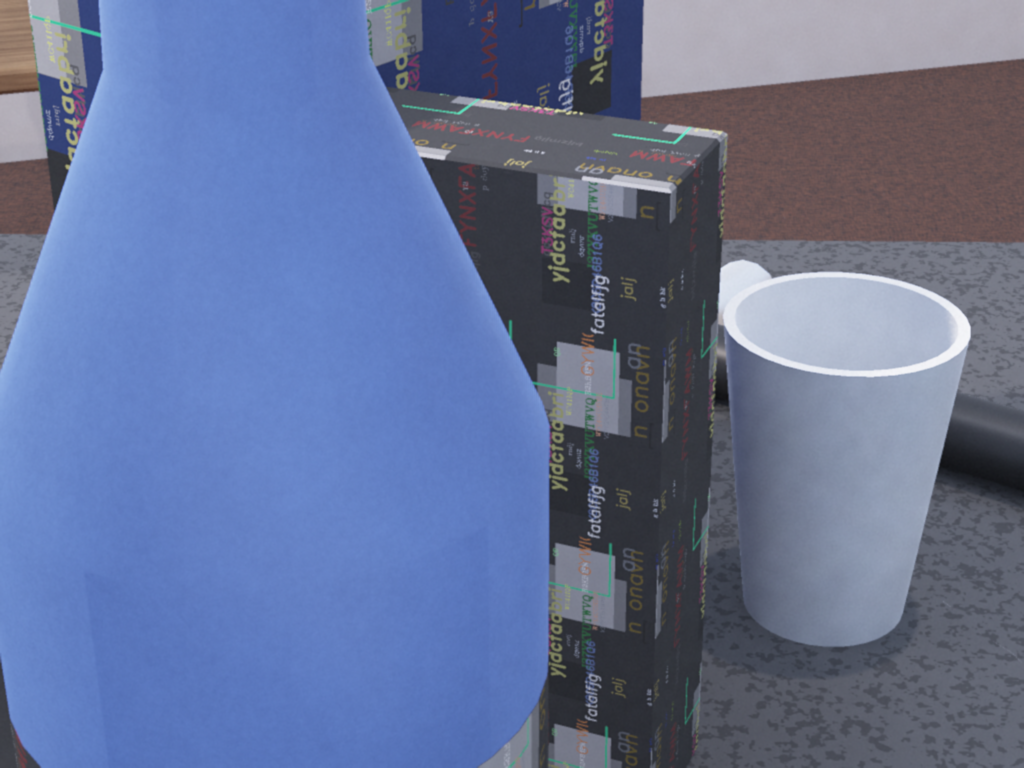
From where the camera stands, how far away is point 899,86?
3.458m

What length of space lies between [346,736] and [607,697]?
8.62 inches

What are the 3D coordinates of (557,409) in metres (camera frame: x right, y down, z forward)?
(0.010, 0.006, 0.414)

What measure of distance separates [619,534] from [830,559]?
0.110m

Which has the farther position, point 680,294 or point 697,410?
point 697,410

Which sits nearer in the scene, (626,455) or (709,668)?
(626,455)

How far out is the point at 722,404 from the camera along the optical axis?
0.658 m

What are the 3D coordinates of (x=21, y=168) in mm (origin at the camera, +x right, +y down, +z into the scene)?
(-806, -354, 3102)

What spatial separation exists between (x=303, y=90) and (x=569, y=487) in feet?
0.708

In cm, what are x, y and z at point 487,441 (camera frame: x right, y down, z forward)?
(-0.3, 0.7, 23.3)

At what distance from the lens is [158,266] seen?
0.217m

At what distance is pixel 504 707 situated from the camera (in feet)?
0.811

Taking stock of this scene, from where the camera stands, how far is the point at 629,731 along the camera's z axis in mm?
445

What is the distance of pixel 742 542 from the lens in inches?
21.01

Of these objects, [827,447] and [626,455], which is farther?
[827,447]

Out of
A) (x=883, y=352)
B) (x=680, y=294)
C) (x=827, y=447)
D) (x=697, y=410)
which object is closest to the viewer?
(x=680, y=294)

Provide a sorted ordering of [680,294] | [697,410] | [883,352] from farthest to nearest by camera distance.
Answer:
[883,352]
[697,410]
[680,294]

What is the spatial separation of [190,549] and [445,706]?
0.040m

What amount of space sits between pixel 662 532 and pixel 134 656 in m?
0.210

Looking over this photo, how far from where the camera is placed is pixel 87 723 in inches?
9.21

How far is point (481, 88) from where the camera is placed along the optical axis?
1.586 ft

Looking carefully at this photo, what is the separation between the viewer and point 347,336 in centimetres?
22.0

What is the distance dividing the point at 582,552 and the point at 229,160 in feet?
0.746
